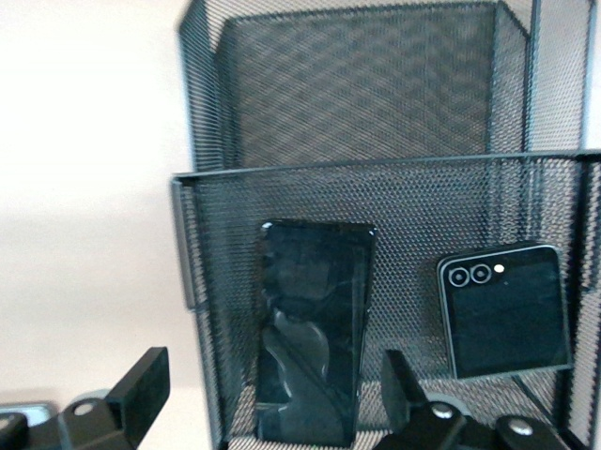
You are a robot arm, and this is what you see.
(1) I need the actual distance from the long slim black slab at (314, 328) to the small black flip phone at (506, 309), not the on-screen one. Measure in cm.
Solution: 12
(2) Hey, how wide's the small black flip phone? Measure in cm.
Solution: 7
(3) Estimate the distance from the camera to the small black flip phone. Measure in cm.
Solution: 22
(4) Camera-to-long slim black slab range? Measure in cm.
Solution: 23
